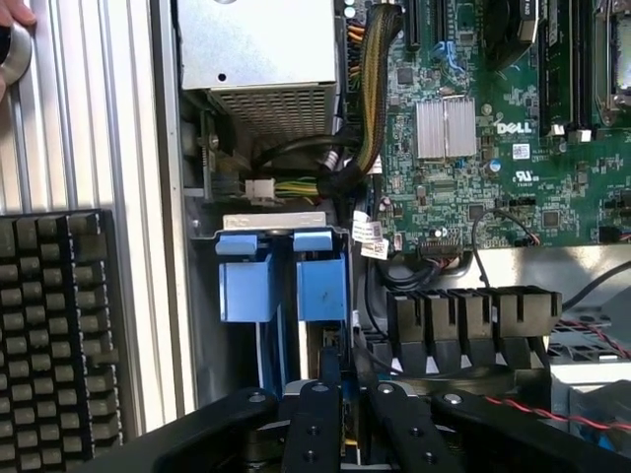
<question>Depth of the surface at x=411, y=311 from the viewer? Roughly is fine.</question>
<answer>Roughly 23 cm from the viewpoint.</answer>
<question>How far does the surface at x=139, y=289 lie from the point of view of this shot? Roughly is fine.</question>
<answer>Close to 34 cm.</answer>
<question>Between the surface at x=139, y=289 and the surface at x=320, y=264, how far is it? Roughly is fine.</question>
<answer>About 23 cm.</answer>
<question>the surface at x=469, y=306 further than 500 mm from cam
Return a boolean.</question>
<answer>false</answer>
